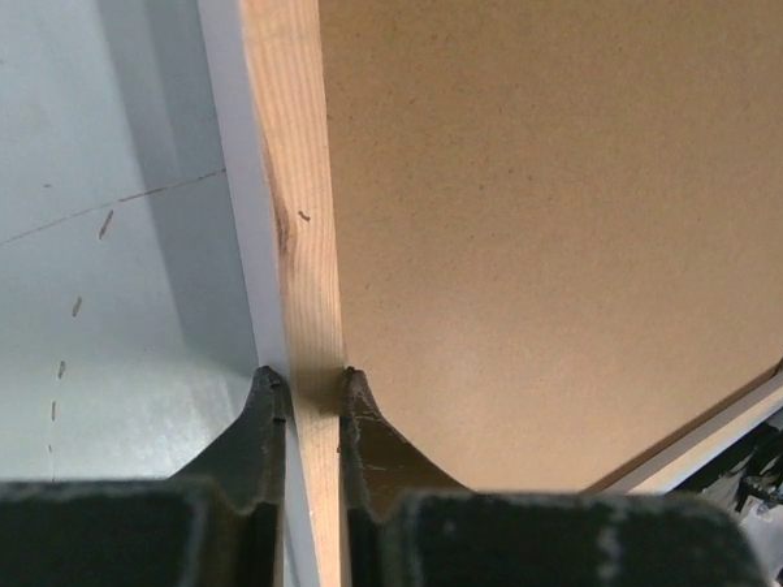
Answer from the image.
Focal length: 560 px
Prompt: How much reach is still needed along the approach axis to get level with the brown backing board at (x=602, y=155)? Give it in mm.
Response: Around 73 mm to go.

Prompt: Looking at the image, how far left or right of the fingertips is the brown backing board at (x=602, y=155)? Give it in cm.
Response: Maybe 9.2 cm right.

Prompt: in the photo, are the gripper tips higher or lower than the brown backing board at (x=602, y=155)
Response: The gripper tips are lower in the photo.

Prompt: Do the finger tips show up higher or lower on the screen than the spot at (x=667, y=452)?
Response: In the image, the finger tips appear higher than the spot at (x=667, y=452).

